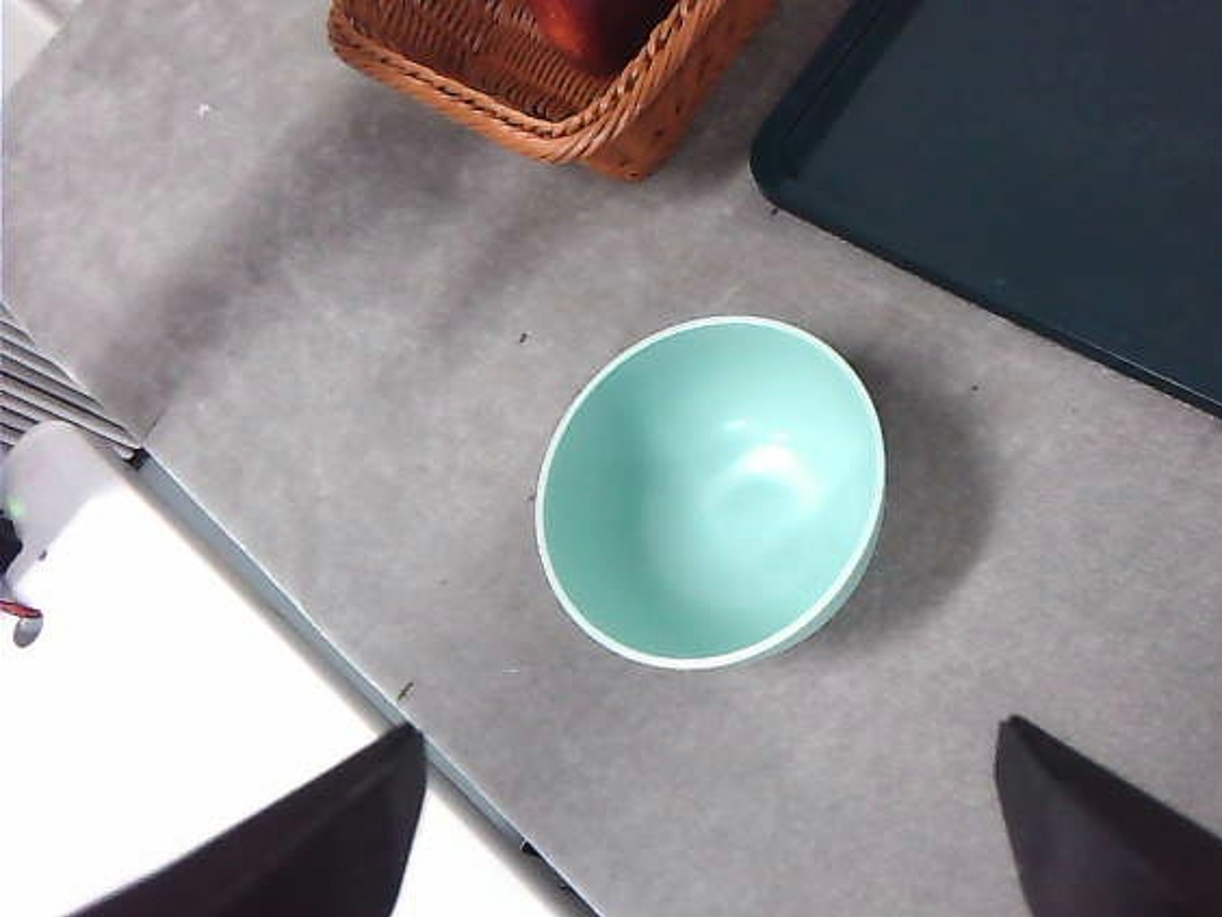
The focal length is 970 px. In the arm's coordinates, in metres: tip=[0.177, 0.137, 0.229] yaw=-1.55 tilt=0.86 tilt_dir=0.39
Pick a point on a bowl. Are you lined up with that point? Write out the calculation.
Bowl: pixel (713, 491)
Where the gripper would land, going straight down: (967, 869)
Error right in the picture ≈ -0.077 m
Error up in the picture ≈ 0.134 m
Picture right, in the arm's axes = (cos(yaw), sin(yaw)) = (cos(-1.55), sin(-1.55)) = (0.021, -1.000)
Picture up, in the arm's axes = (-sin(yaw), cos(yaw)) = (1.000, 0.021)
Move = error right * picture right + error up * picture up = -0.077 * (0.021, -1.000) + 0.134 * (1.000, 0.021) = (0.132, 0.080) m
Target = tip + move = (0.177, 0.137) + (0.132, 0.080) = (0.309, 0.217) m
Length of the move = sqrt(0.132^2 + 0.080^2) = 0.154 m
Lined up (within 0.02 m)? 0.154 >= 0.02, so no
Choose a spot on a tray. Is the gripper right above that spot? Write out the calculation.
Tray: pixel (1106, 183)
Where the gripper would land, going straight down: (967, 869)
Error right in the picture ≈ 0.075 m
Error up in the picture ≈ 0.231 m
Picture right, in the arm's axes = (cos(yaw), sin(yaw)) = (cos(-1.55), sin(-1.55)) = (0.021, -1.000)
Picture up, in the arm's axes = (-sin(yaw), cos(yaw)) = (1.000, 0.021)
Move = error right * picture right + error up * picture up = 0.075 * (0.021, -1.000) + 0.231 * (1.000, 0.021) = (0.233, -0.070) m
Target = tip + move = (0.177, 0.137) + (0.233, -0.070) = (0.410, 0.067) m
Length of the move = sqrt(0.233^2 + (-0.070)^2) = 0.243 m
Lined up (within 0.02 m)? 0.243 >= 0.02, so no
